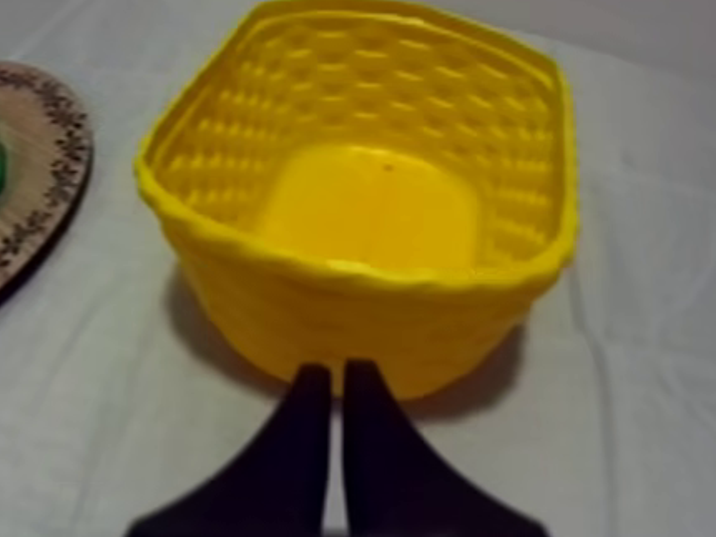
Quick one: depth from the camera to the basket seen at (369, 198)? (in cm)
39.8 cm
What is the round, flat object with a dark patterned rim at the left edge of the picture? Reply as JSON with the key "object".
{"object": "plate"}
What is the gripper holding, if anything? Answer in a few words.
nothing
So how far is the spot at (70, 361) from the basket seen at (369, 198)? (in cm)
20.2 cm
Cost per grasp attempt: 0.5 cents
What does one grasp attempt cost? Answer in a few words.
0.5 cents
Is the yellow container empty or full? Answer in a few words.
empty
